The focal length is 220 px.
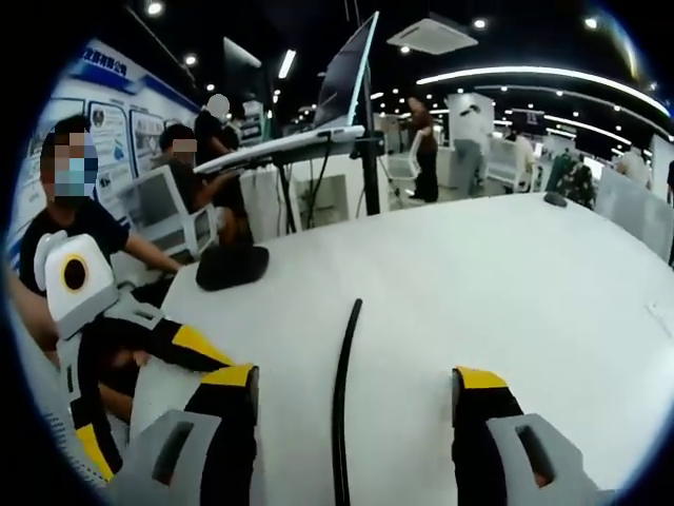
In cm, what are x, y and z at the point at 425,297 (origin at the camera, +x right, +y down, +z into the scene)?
(7.2, 3.2, 18.9)

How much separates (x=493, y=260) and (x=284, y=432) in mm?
267

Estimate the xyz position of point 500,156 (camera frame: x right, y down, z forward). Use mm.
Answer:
(1989, -1356, 2116)

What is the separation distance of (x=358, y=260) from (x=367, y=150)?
0.314 meters

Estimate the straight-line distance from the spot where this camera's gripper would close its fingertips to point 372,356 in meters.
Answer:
0.022

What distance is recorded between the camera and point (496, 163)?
2.199m

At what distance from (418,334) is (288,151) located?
296mm

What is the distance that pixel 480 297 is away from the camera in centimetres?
17.8

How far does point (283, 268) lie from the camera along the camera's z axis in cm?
25.6

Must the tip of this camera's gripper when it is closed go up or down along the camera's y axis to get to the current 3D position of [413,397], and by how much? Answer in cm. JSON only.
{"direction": "down", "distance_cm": 1.9}

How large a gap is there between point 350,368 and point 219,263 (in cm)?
19.4

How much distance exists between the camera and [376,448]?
87 mm

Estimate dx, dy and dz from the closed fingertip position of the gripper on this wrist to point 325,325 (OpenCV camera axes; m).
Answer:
(-0.020, -0.011, 0.048)

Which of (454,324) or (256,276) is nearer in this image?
(454,324)

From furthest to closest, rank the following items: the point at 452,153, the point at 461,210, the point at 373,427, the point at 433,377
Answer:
the point at 452,153 → the point at 461,210 → the point at 433,377 → the point at 373,427

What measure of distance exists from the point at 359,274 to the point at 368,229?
0.122m

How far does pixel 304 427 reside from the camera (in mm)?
100

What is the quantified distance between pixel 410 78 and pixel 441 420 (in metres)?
5.610

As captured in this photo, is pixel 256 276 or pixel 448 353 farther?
pixel 256 276

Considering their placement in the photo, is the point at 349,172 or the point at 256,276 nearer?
the point at 256,276

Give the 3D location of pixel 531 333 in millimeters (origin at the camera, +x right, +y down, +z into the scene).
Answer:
(152, 58, 129)

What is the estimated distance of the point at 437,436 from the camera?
8.6 centimetres

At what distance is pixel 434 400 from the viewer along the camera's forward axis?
0.351 ft

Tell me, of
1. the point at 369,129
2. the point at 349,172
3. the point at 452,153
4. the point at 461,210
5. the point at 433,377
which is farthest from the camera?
the point at 452,153

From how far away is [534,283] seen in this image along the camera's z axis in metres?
0.180

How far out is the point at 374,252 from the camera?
0.884 ft

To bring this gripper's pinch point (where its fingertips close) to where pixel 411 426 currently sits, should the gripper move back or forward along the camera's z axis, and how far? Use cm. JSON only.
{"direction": "back", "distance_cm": 3.0}
